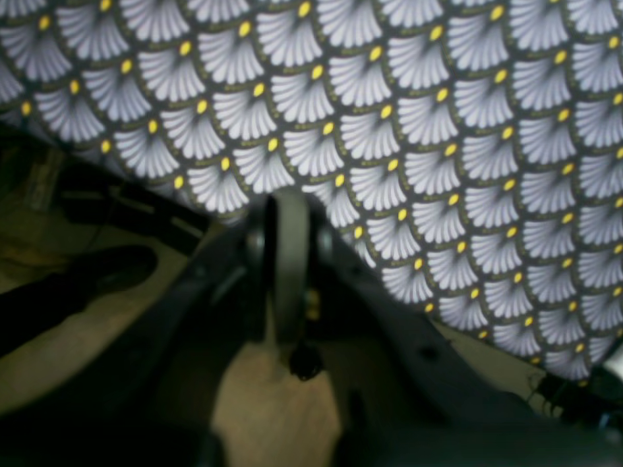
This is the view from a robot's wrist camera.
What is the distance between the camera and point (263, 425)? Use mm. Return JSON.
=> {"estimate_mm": 1128}
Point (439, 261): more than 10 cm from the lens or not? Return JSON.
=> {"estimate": true}
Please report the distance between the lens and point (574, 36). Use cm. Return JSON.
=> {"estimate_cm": 17.8}
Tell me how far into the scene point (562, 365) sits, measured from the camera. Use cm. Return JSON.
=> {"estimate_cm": 22.7}
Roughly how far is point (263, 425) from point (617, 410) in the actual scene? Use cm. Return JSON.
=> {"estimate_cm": 108.3}
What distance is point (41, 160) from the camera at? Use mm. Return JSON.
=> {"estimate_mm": 839}
